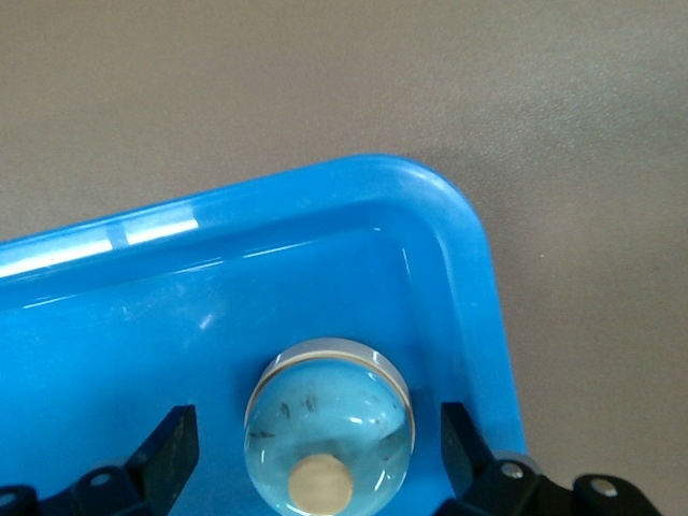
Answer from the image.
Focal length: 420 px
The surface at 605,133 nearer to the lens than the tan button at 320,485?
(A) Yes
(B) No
(B) No
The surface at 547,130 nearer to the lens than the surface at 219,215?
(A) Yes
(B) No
(B) No
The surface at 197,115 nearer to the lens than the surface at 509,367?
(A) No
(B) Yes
(A) No
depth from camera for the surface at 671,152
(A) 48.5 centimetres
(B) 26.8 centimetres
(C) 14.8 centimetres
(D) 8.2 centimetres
(C) 14.8 centimetres
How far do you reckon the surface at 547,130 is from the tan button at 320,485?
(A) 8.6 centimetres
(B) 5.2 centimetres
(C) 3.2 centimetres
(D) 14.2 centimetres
(D) 14.2 centimetres
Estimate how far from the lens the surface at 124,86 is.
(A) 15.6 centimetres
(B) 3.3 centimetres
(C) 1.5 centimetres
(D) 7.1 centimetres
(A) 15.6 centimetres
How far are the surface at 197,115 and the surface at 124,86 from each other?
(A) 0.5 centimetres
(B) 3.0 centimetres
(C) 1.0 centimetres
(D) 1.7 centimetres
(B) 3.0 centimetres
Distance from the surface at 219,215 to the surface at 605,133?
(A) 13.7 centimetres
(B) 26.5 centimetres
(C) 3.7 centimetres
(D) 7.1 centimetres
(A) 13.7 centimetres
